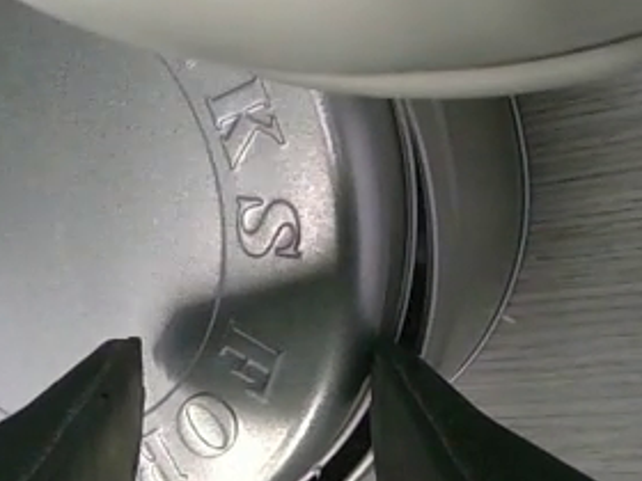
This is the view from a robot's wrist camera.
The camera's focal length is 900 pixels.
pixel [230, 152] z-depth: 14.4 centimeters
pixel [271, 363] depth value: 14.6 centimeters
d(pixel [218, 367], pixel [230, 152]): 3.6 centimeters
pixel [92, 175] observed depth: 15.6 centimeters
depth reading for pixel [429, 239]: 14.8 centimeters
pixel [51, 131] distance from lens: 15.9 centimeters
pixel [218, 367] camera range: 15.0 centimeters
